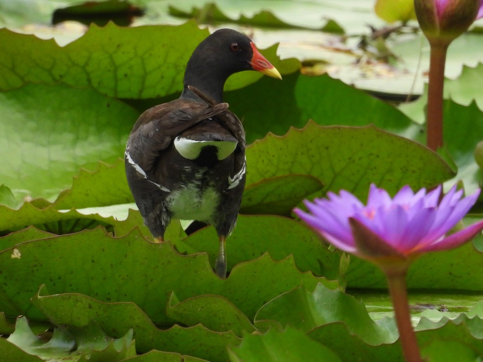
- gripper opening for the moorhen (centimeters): 10.6
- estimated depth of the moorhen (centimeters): 99.4
